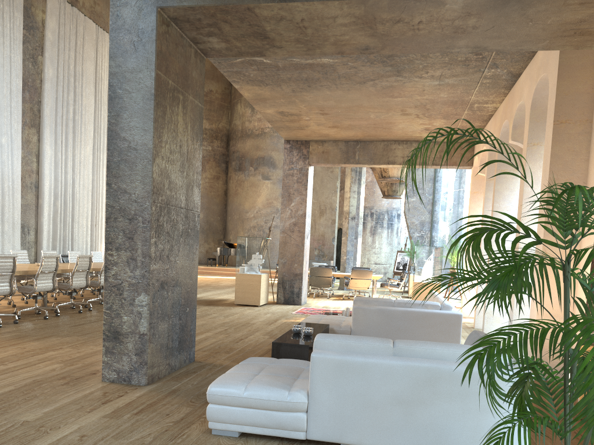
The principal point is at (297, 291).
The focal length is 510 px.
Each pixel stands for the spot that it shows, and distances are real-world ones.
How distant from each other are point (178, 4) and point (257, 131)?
22.1 meters

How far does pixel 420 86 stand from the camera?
7683mm

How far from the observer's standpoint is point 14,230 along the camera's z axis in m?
14.3

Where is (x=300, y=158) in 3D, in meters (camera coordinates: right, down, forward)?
(0.07, -3.10, 11.87)

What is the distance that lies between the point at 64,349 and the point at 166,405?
255 cm

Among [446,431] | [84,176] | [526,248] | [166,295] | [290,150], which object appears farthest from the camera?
[84,176]

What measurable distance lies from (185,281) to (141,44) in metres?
2.21

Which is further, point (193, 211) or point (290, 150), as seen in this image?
point (290, 150)

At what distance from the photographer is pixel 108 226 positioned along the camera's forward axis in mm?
4519

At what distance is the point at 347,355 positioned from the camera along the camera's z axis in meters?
3.26

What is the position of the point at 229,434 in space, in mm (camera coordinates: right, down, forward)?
(-455, 967, 3431)

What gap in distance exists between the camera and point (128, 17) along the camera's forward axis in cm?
436

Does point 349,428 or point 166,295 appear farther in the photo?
point 166,295

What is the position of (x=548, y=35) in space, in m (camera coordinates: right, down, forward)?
(2.20, -2.24, 4.46)

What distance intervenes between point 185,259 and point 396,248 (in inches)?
817

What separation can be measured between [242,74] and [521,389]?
6778mm

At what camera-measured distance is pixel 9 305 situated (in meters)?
9.55

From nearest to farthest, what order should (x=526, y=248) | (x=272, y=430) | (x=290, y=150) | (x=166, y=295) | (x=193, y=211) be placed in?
(x=526, y=248) < (x=272, y=430) < (x=166, y=295) < (x=193, y=211) < (x=290, y=150)

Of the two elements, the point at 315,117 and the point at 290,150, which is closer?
the point at 315,117

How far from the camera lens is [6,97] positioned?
13.7 m

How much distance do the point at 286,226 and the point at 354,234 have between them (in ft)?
20.8

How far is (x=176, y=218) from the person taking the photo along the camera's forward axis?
4.94m

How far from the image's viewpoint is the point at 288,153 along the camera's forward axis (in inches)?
469
